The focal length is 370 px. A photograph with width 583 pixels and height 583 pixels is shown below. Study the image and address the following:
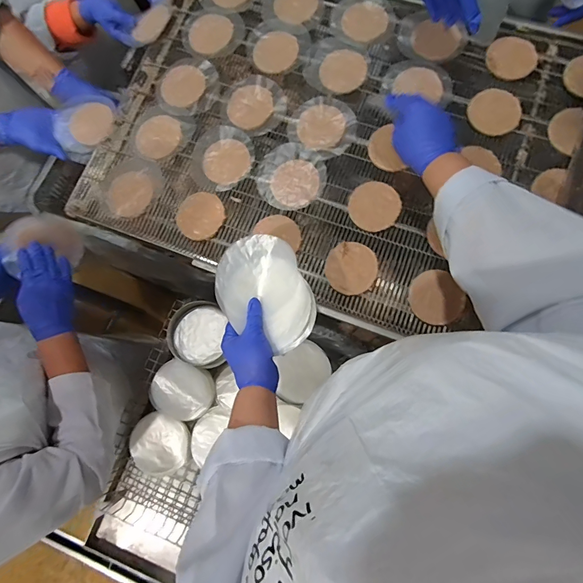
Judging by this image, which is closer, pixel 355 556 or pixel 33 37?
pixel 355 556

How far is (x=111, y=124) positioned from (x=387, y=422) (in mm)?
752

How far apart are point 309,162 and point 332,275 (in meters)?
0.206

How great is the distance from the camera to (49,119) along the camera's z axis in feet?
2.351

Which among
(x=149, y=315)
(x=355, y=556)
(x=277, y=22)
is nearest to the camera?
(x=355, y=556)

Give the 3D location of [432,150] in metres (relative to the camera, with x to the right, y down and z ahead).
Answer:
(0.186, -0.187, 0.492)

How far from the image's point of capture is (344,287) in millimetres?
597

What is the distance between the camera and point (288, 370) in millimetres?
802

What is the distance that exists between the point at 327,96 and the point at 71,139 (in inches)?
19.39

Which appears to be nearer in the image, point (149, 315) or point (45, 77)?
point (45, 77)

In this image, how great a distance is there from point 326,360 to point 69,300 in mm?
514

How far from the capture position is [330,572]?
14.3 centimetres

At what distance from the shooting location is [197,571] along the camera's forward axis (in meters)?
0.307

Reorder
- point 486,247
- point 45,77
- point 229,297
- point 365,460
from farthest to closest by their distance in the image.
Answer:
point 45,77 > point 229,297 > point 486,247 > point 365,460

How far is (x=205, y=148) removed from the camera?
0.678 m

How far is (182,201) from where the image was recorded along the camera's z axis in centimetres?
65.9

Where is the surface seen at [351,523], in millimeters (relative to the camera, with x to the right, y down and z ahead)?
(26, 102, 163)

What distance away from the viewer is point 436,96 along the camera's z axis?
65.7 centimetres

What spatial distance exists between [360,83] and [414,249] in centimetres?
33.2

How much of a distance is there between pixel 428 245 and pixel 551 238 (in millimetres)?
246

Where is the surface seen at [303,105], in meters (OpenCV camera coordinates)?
(0.022, -0.337, 0.674)

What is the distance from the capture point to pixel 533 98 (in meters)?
0.646
